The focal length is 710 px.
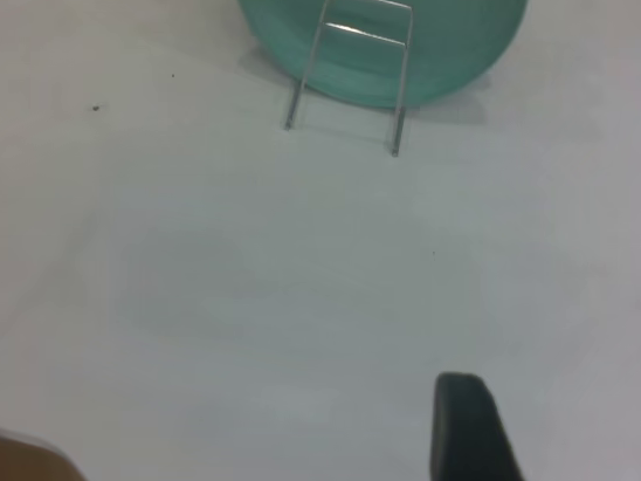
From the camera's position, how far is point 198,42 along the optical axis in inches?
22.83

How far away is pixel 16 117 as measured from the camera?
0.52m

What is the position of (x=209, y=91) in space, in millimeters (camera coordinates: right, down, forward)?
(-86, -116, 555)

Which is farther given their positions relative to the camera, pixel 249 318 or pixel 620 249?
pixel 620 249

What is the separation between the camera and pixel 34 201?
0.49 metres

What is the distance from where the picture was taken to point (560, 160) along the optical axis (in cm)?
55.6

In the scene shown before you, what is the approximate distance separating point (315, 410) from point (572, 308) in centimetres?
19.2

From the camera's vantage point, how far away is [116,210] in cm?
49.2

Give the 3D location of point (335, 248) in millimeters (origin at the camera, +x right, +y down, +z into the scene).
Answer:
(10, 6, 495)

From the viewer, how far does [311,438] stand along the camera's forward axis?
42.6cm

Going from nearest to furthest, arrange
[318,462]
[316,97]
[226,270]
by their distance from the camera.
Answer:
[318,462] < [226,270] < [316,97]

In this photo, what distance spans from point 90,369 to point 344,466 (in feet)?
0.54

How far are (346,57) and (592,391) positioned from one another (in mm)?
294

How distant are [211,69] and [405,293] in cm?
23.9

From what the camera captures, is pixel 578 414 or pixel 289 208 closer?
pixel 578 414

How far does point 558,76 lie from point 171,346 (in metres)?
0.39

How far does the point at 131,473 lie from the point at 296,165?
0.24m

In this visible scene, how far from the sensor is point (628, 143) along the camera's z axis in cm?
57.2

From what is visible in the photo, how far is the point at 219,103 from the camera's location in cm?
55.0

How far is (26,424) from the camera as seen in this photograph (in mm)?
414

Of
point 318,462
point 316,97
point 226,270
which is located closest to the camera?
point 318,462

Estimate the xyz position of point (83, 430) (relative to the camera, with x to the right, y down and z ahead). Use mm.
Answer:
(-139, 111, 415)
